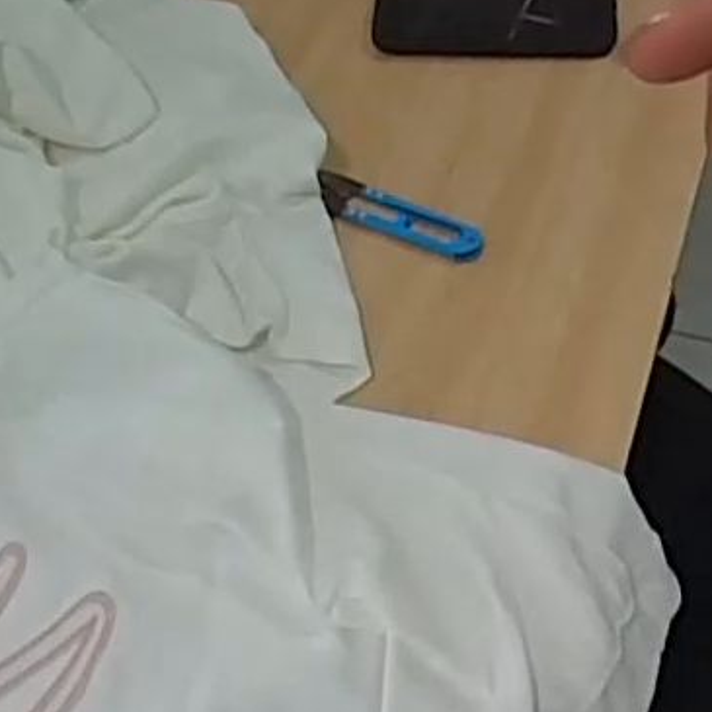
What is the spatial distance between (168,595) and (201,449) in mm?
67

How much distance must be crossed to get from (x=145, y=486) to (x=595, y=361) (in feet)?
0.752

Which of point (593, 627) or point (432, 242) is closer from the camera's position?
point (593, 627)

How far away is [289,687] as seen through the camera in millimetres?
458

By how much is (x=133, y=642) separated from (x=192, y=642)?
2.6 cm

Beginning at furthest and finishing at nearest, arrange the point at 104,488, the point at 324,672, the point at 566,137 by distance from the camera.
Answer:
1. the point at 566,137
2. the point at 104,488
3. the point at 324,672

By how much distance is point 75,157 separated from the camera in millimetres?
639

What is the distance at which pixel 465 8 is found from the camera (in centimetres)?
76.7

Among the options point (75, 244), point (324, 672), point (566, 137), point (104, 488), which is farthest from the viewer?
point (566, 137)

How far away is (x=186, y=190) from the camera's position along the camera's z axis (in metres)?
0.600

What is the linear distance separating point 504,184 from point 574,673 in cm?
28.9

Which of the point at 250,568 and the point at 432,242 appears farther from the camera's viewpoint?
the point at 432,242

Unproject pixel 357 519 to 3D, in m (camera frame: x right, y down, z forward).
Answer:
(0.000, 0.072, 0.486)

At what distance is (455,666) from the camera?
1.468 feet

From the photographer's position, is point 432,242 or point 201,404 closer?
point 201,404

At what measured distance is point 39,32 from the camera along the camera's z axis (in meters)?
0.650

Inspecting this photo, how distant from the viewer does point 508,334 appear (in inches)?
22.55

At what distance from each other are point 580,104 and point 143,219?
0.877 ft

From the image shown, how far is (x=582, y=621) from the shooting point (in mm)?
469

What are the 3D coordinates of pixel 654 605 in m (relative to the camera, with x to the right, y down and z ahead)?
(0.133, 0.112, 0.505)

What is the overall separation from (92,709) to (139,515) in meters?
0.085

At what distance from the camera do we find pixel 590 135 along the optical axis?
0.640m

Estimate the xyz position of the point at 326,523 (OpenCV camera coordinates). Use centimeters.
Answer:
(-1.3, 7.3, 48.0)
